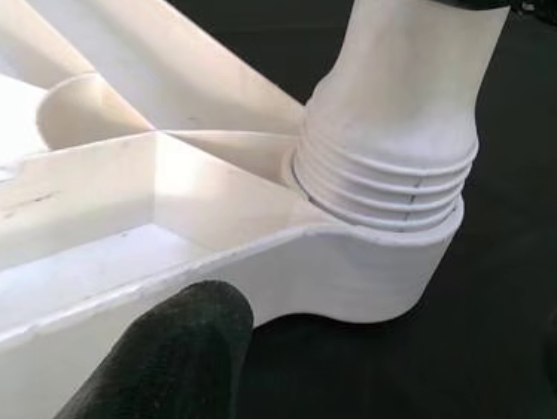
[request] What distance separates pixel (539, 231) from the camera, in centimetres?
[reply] Around 30.1 centimetres
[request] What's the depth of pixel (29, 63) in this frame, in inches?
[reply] Around 11.7 inches
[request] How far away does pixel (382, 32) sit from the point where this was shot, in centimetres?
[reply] Around 17.5 centimetres
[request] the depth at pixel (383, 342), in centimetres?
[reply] Around 22.5 centimetres
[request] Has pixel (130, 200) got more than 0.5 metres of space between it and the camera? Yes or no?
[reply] No
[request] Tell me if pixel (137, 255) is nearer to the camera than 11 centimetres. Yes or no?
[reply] No
